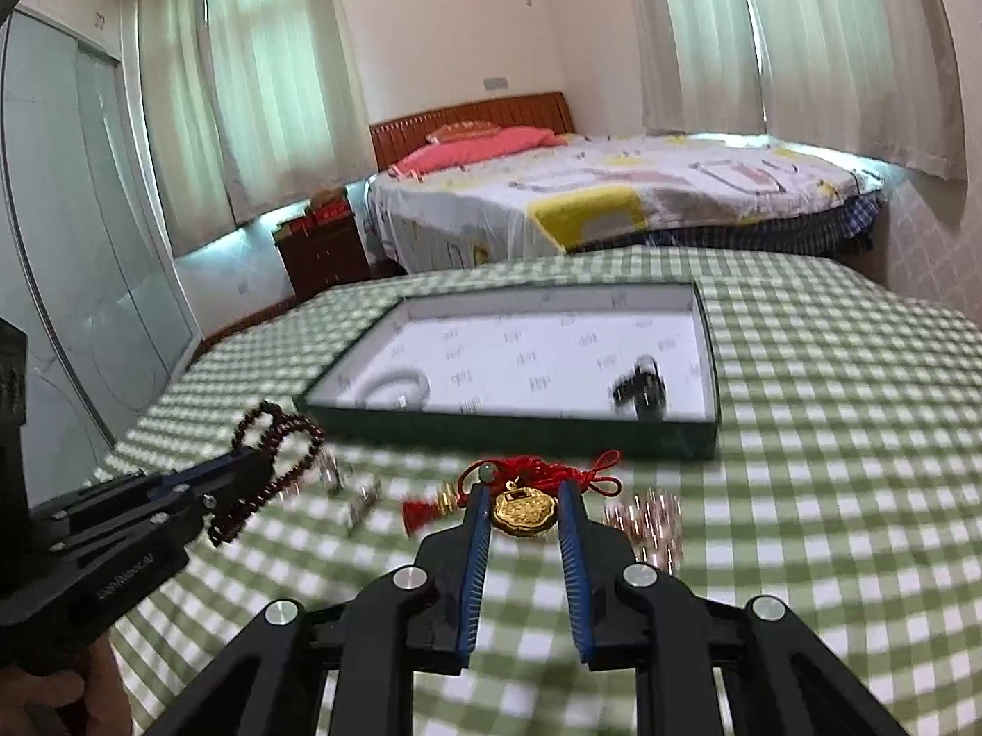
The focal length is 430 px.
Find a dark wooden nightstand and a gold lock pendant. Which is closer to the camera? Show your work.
Dark wooden nightstand: at (324, 255), depth ≈ 203.0 cm
Gold lock pendant: at (521, 512), depth ≈ 11.8 cm
Compare the depths: 11.8 < 203.0
Closer: gold lock pendant
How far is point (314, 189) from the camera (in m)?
2.061
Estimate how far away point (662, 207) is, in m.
0.704
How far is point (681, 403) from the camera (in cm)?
29.0
